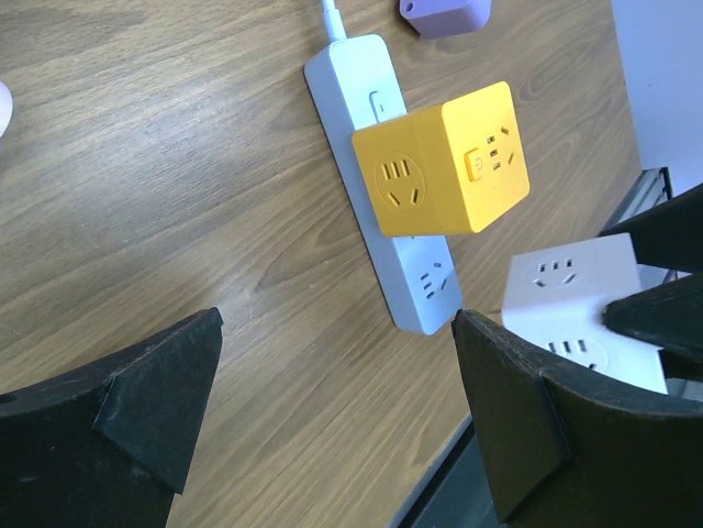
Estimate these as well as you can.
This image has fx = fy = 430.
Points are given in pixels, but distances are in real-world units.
pixel 131,198 → pixel 320,333 length:
5 inches
distance from camera to pixel 108,447:
3 inches
distant one of pixel 320,333, pixel 131,198:
pixel 320,333
which nearer pixel 289,158 or pixel 374,276:
pixel 289,158
spatial distance pixel 108,447 to pixel 634,361:
8 inches
